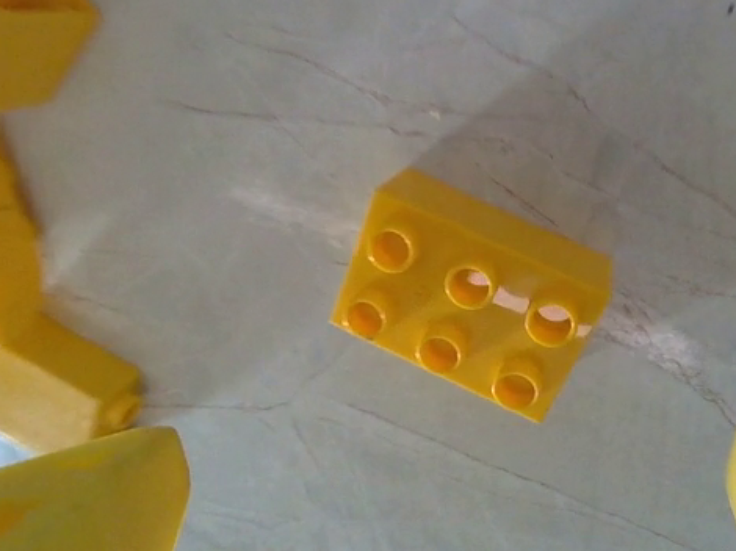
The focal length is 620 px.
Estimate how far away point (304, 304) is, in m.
0.151
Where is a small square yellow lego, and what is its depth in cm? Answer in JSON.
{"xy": [481, 296], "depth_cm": 11.4}
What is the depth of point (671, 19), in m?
0.111
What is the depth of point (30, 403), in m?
0.166
